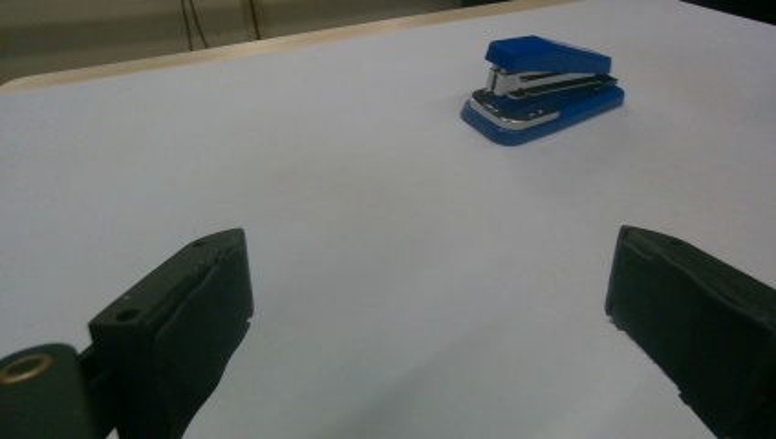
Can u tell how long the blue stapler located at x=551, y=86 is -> 11.3 cm.
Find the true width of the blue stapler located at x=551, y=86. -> About 6.8 cm across.
